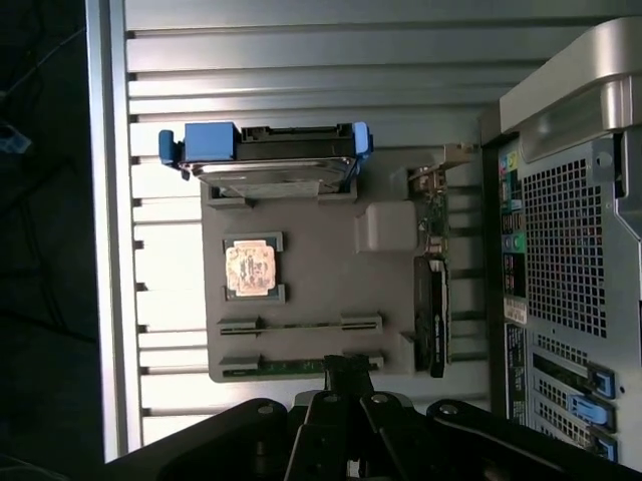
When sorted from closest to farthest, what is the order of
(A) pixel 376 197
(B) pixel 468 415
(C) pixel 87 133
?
(B) pixel 468 415, (A) pixel 376 197, (C) pixel 87 133

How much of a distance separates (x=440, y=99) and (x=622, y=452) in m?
0.305

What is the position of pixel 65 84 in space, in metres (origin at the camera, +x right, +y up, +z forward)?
(-0.783, 0.496, 1.202)

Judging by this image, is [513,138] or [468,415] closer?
[468,415]

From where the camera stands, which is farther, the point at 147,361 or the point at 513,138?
the point at 147,361

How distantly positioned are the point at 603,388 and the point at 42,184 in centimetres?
141.5

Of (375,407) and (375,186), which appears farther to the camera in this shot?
(375,186)

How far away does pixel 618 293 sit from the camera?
0.222 metres

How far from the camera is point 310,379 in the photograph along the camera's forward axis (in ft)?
1.212

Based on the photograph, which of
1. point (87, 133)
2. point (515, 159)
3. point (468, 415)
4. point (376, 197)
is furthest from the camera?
point (87, 133)

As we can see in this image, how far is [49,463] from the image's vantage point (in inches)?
47.47

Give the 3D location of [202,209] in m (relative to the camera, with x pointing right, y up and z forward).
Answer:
(-0.109, 0.033, 0.366)

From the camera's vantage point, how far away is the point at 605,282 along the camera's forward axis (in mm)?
231

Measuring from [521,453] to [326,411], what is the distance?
4.4cm

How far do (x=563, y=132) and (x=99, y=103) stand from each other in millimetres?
392

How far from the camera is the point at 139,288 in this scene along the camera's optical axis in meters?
0.376

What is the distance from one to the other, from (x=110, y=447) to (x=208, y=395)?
0.345ft

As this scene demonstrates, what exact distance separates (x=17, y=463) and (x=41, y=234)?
0.714 meters

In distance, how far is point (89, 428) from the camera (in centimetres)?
118.2

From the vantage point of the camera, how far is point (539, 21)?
0.374m

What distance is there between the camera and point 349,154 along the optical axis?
21.9 centimetres

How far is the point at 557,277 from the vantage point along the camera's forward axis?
0.915 feet

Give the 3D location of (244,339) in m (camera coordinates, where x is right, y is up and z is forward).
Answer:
(-0.070, -0.087, 0.364)
